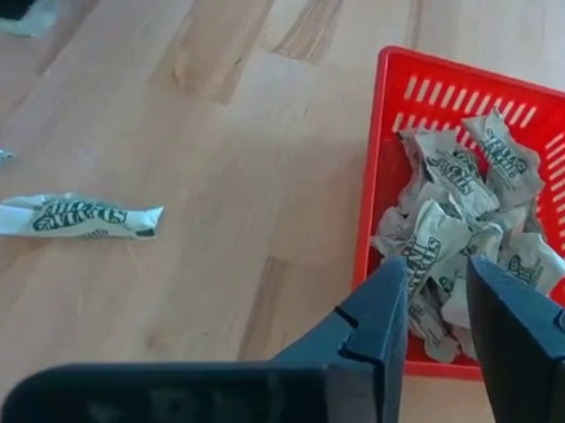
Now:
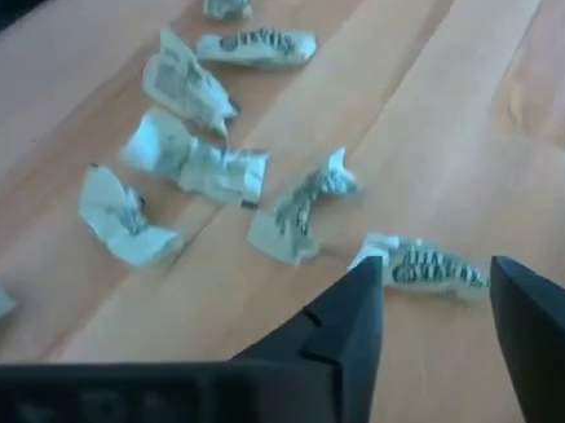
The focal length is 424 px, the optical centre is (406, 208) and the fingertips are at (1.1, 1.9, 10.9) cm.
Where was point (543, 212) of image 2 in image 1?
[199, 157]
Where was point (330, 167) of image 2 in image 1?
out of view
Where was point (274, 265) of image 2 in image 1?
out of view
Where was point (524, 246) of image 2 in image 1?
[179, 187]
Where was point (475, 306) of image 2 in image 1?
[129, 241]
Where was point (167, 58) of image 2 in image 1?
out of view
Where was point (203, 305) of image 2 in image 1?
out of view
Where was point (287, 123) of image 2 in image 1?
out of view
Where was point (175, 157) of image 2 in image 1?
out of view
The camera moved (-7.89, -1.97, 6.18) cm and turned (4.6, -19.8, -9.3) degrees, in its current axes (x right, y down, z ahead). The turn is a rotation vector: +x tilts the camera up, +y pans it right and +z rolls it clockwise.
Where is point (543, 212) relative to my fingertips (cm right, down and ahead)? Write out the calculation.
Same point in image 1: (199, 157)
Lens distortion: small
Corrected for the turn = (199, 157) rotated by (-4.6, 19.8, 9.3) degrees = (367, 176)
Shift in x = 367 - 543 = -176 px
Pixels from centre = 367 - 406 = -39 px
Depth = (focal length * move right - pixels from centre * move ahead) / shift = (424 * (-7.89) - (-39) * 6.18) / (-176) = (-3345.36 - (-241.02)) / (-176) = -3104.34 / (-176) = 17.6 cm
Right of the camera = (x - centre x) * depth / focal length = (543 - 406) * 17.6 / 424 = 5.7 cm
Down from the camera = (y - centre y) * depth / focal length = (212 - 208) * 17.6 / 424 = 0.2 cm
From the fingertips = (right, down, depth) - fingertips = (5.7, 0.2, 17.6) - (1.1, 1.9, 10.9) = (4.6, -1.7, 6.7) cm
Would closing now pinch that exact spot? no
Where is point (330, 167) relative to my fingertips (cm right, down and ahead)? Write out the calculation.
Same point in image 1: out of view, so can't triangulate
Depth by eye: about 16.3 cm
Right of the camera = (x - centre x) * depth / focal length = (330 - 406) * 16.3 / 424 = -2.9 cm
Down from the camera = (y - centre y) * depth / focal length = (167 - 208) * 16.3 / 424 = -1.6 cm
From the fingertips = (right, down, depth) - fingertips = (-2.9, -1.6, 16.3) - (1.1, 1.9, 10.9) = (-4.0, -3.5, 5.4) cm
Would closing now pinch that exact spot? no
